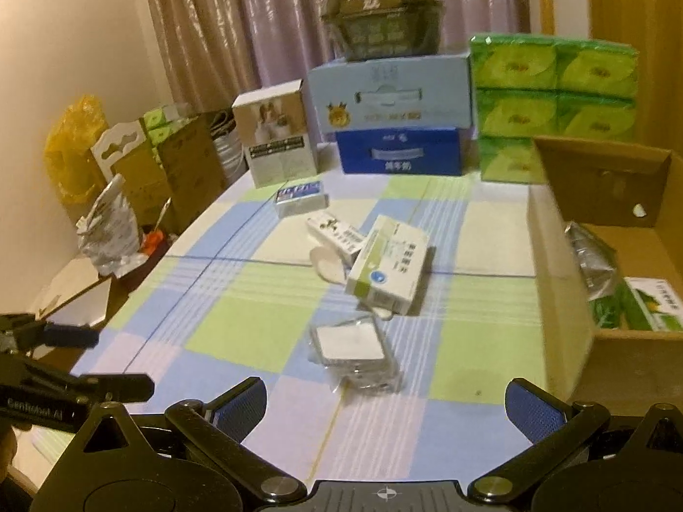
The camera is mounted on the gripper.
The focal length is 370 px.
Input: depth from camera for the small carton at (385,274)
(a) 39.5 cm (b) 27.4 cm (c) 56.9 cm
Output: a
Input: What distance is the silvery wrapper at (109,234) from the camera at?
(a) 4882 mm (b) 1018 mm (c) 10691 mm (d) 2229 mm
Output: b
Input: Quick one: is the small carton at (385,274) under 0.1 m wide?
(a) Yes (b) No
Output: a
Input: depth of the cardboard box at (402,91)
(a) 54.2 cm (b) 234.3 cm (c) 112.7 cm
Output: a
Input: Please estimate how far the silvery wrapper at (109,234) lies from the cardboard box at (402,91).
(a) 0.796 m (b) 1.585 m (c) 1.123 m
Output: c
